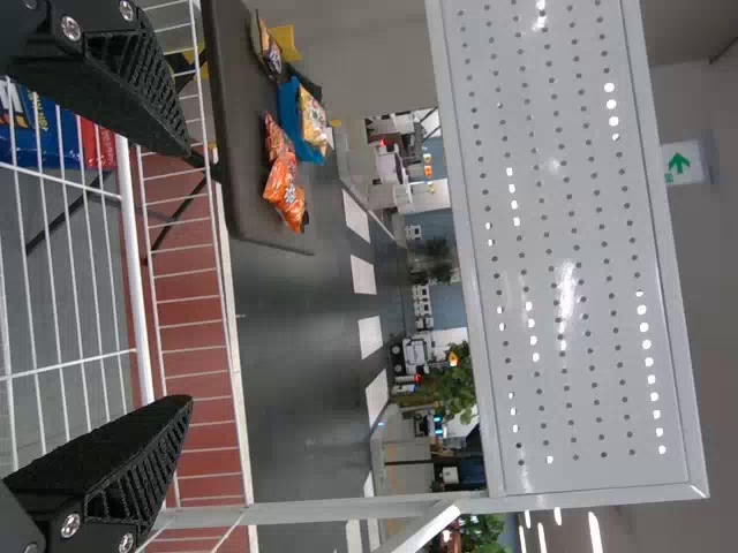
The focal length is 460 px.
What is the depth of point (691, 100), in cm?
218.2
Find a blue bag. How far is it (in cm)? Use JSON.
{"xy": [306, 148], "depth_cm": 167.4}
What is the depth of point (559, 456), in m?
0.409
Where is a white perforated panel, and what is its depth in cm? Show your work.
Pixel: (566, 252)
Opposite edges: (462, 260), (671, 232)
Apparent size = sqrt((671 - 462)^2 + (260 - 232)^2) = 211 px
Actual size ≈ 18.7 cm
Distance = focal length * actual size / apparent size = 460 * 18.7 / 211 = 40.8 cm
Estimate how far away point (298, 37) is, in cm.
176.8
